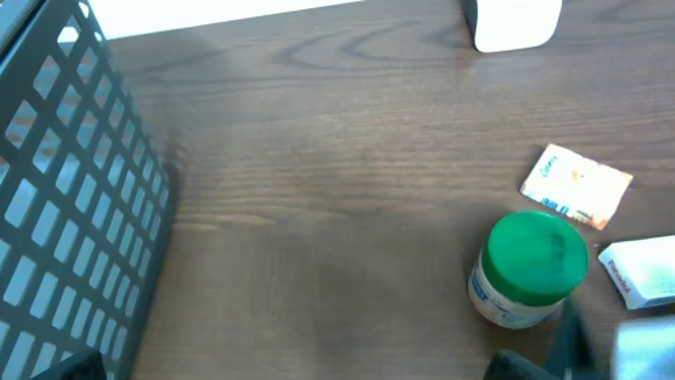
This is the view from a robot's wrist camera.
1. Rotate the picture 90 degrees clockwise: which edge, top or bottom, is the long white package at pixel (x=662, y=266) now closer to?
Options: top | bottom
bottom
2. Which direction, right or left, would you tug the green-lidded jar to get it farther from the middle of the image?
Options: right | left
right
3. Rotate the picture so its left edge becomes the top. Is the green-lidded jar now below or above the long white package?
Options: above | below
above
